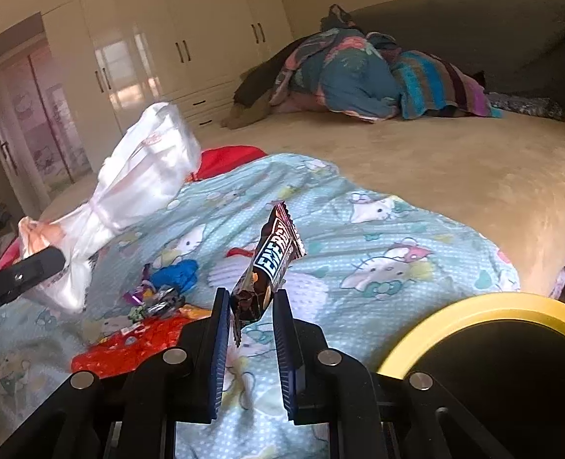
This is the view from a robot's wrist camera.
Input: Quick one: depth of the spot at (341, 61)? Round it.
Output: 0.97m
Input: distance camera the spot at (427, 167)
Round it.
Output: 0.61m
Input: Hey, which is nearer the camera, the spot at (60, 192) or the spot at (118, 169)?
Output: The spot at (118, 169)
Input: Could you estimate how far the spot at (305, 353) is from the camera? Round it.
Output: 0.08m
